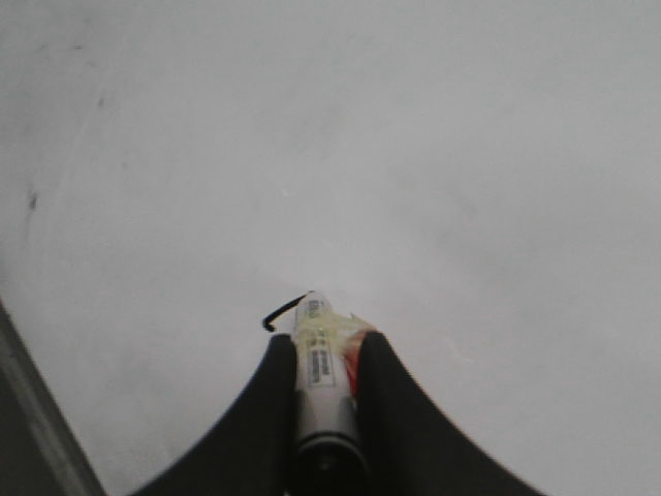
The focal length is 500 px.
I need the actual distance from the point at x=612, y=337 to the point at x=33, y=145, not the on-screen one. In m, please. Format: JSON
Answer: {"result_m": 0.319}
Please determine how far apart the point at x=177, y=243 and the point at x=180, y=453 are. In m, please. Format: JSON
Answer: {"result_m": 0.096}
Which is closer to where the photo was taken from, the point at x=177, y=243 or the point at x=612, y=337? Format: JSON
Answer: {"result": "point at x=612, y=337"}
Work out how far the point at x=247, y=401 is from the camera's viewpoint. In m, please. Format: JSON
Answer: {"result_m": 0.084}
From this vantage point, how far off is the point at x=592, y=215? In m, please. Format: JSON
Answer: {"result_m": 0.179}
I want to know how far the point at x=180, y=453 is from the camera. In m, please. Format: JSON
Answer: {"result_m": 0.228}
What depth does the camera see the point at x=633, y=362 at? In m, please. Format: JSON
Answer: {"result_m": 0.166}
